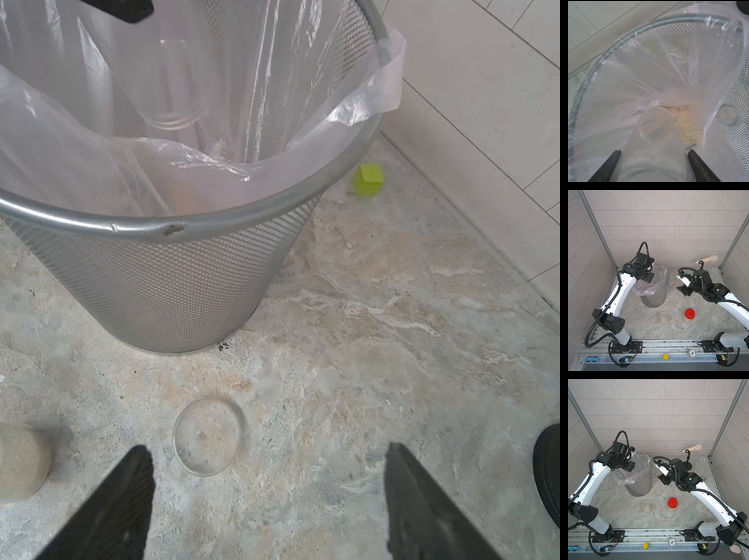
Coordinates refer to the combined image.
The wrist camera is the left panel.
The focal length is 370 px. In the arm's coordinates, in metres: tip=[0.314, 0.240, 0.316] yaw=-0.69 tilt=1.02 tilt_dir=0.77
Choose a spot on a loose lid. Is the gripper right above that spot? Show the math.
Loose lid: pixel (209, 435)
Spot straight below the gripper: (207, 485)
Offset right in the picture ≈ -0.002 m
Offset up in the picture ≈ 0.040 m
Picture right, in the arm's axes = (cos(yaw), sin(yaw)) = (cos(-0.69), sin(-0.69)) = (0.771, -0.637)
Picture up, in the arm's axes = (-sin(yaw), cos(yaw)) = (0.637, 0.771)
Move = offset right · picture right + offset up · picture up = -0.002 · (0.771, -0.637) + 0.040 · (0.637, 0.771) = (0.024, 0.032) m
Target = tip + move = (0.314, 0.240) + (0.024, 0.032) = (0.338, 0.272) m
Distance to move = √(0.024² + 0.032²) = 0.040 m
Lined up (within 0.02 m)? 0.040 ≥ 0.02, so no
